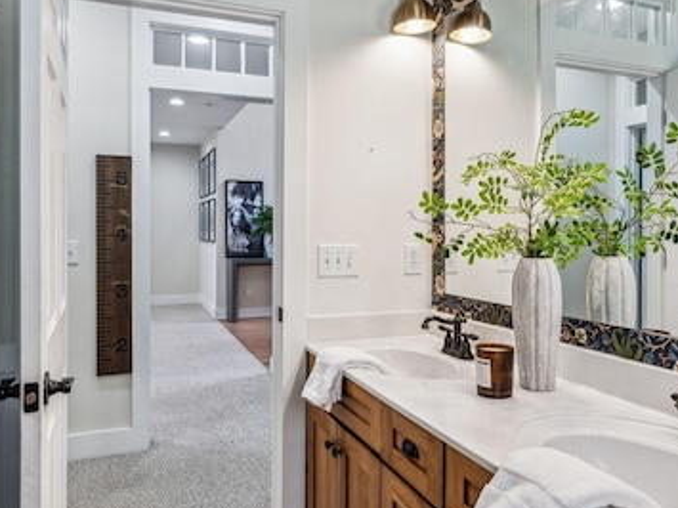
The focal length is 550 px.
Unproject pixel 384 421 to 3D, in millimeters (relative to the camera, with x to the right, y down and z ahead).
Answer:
(122, 441, 1445)

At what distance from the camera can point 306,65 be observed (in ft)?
6.68

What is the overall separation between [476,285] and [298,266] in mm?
661

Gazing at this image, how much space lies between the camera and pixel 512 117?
190 cm

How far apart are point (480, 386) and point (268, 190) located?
6678 millimetres

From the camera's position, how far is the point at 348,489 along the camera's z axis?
5.51ft

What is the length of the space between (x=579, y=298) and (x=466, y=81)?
97 centimetres

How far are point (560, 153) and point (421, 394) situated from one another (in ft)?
2.80

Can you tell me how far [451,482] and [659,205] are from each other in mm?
848

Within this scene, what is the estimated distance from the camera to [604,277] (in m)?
1.49

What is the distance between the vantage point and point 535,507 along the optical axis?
812 millimetres

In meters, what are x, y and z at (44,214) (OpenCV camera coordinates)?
(-0.65, -0.09, 1.22)

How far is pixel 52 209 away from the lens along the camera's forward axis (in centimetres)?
143

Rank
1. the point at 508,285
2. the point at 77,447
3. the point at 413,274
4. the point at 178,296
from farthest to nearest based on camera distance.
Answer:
the point at 178,296, the point at 77,447, the point at 413,274, the point at 508,285

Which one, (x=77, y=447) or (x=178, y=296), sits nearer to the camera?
(x=77, y=447)

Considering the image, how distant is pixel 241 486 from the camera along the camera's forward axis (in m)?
2.68

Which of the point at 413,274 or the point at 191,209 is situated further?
the point at 191,209

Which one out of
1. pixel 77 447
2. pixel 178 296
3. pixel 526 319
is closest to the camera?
pixel 526 319

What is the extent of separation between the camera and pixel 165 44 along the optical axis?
11.6 feet

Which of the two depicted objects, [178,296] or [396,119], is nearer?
[396,119]

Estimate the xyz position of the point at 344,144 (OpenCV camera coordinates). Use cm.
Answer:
(2, -42, 211)

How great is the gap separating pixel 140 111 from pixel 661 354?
109 inches

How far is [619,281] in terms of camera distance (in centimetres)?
145
